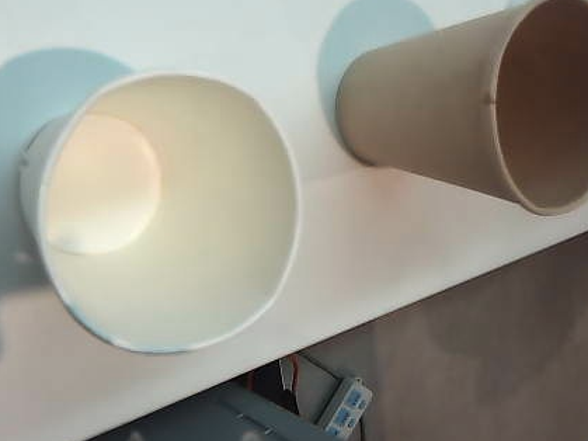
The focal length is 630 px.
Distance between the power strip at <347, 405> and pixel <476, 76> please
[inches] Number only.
45.4

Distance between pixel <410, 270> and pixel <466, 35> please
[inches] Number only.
5.4

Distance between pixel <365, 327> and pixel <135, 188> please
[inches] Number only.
45.4

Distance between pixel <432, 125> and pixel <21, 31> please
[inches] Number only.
5.8

